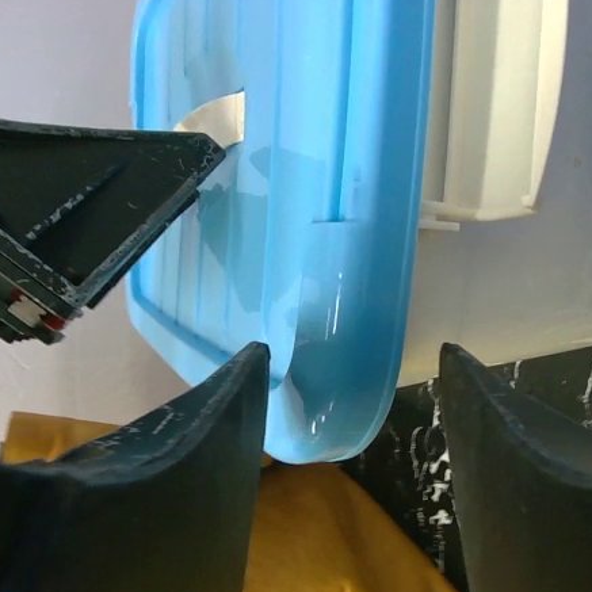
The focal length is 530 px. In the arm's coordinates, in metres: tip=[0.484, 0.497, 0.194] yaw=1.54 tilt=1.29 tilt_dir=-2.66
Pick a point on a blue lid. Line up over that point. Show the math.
Blue lid: pixel (290, 258)
Where the gripper would land: (356, 360)
Offset right in the image: about -0.015 m
Offset up in the image: about 0.031 m
Image right, in the arm's axes = (cos(yaw), sin(yaw)) = (cos(1.54), sin(1.54)) = (0.031, 1.000)
Image up, in the arm's axes = (-sin(yaw), cos(yaw)) = (-1.000, 0.031)
Move = offset right * image right + offset up * image up = -0.015 * (0.031, 1.000) + 0.031 * (-1.000, 0.031) = (-0.031, -0.014) m
Goal = tip + move = (0.484, 0.497) + (-0.031, -0.014) = (0.453, 0.483) m
Distance to move = sqrt((-0.031)^2 + (-0.014)^2) = 0.034 m
Lined up already (within 0.02 m)? 0.034 >= 0.02, so no
